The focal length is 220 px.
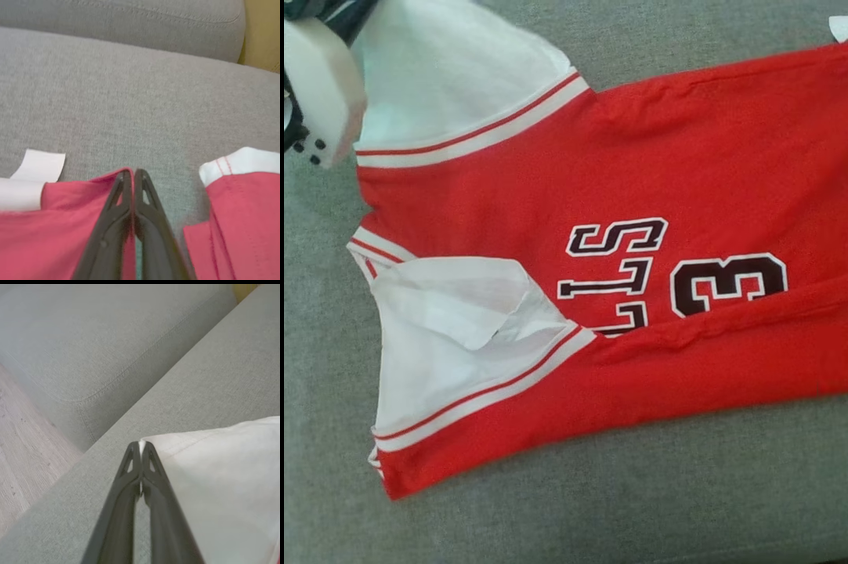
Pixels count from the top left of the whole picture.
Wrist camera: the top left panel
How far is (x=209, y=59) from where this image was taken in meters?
0.256

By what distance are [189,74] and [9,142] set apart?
6.50 inches

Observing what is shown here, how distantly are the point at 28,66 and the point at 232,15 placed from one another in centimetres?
30.5

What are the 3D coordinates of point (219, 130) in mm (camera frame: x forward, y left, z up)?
(182, -63, 8)

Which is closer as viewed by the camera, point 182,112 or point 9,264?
point 9,264

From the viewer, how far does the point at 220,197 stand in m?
0.121

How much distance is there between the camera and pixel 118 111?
0.557 feet

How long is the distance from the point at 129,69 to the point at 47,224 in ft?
0.481

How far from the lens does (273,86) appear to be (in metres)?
0.244

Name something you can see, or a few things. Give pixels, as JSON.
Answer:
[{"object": "white tag", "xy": [14, 194]}]

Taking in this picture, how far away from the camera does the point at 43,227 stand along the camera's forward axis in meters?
0.111

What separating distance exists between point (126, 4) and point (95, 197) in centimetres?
27.7

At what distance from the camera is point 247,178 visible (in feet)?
0.398

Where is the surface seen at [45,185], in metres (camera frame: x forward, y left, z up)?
(0.120, 0.053, -0.026)

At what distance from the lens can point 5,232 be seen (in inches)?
4.17

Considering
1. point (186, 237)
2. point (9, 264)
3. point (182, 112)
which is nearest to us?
point (9, 264)

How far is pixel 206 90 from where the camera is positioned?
8.17 inches

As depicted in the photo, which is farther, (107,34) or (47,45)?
(107,34)
